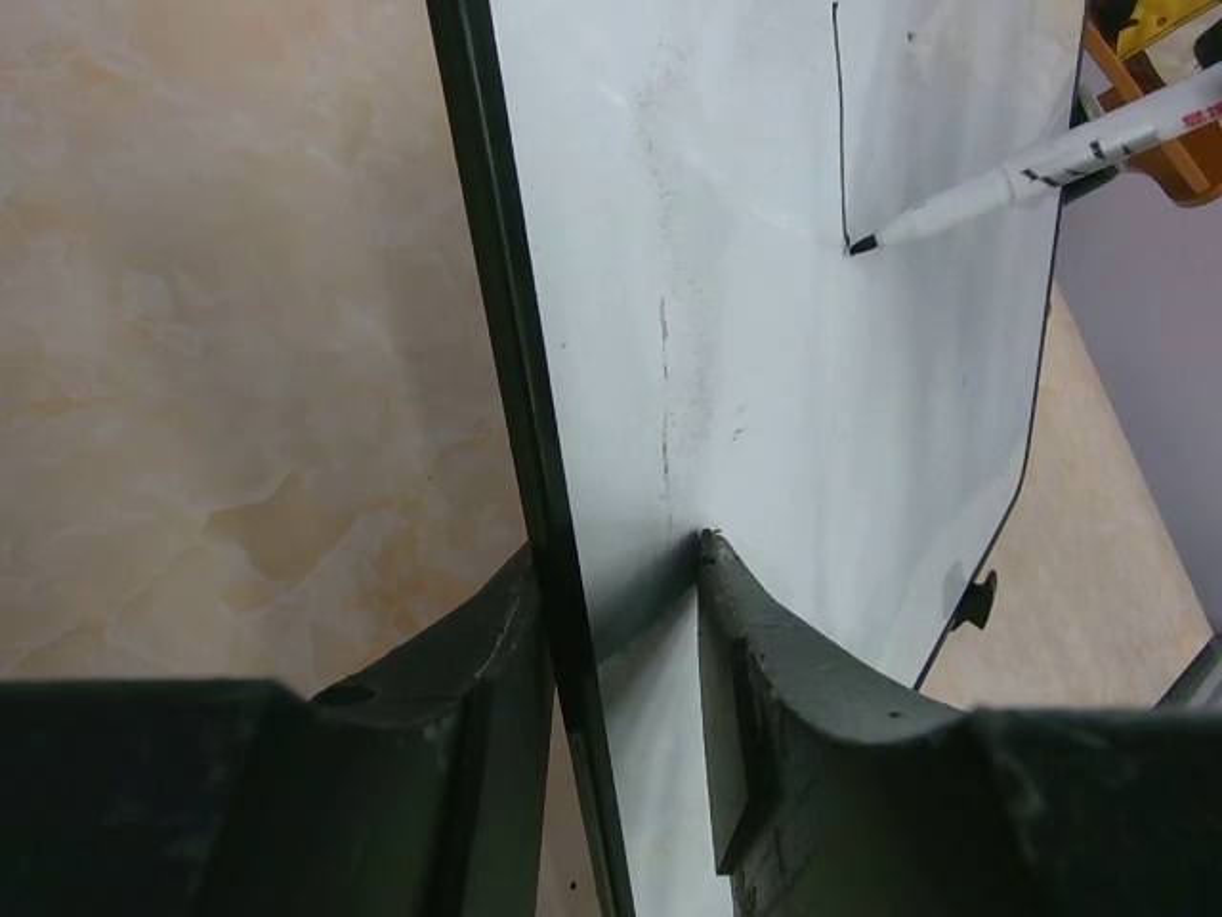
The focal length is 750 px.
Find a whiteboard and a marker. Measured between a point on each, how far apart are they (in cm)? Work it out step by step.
Whiteboard: at (783, 392), depth ≈ 16.6 cm
Marker: at (1186, 106), depth ≈ 15.0 cm
Difference in the image plane ≈ 9.7 cm
Depth difference = 16.6 - 15.0 = 1.6 cm
Total distance = √(difference in the image plane² + depth difference²) = √(9.7² + 1.6²) = 9.8 cm
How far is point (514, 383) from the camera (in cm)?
10.0
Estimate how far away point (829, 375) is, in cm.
18.6
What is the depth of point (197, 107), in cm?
24.6
